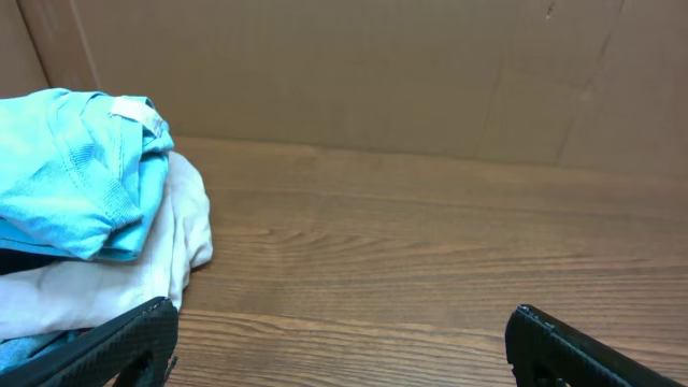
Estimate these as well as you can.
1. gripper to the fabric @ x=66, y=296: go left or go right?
left
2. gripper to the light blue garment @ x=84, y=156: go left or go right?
left
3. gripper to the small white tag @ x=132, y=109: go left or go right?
left
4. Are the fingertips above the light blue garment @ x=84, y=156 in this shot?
no
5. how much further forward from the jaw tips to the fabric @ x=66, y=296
roughly 11.4 cm
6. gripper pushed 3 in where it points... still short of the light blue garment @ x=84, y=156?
yes
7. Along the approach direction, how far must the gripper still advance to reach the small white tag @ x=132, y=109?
roughly 24.2 cm
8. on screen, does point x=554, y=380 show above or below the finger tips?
below
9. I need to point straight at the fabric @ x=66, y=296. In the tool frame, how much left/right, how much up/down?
left 19.4 cm / down 9.8 cm
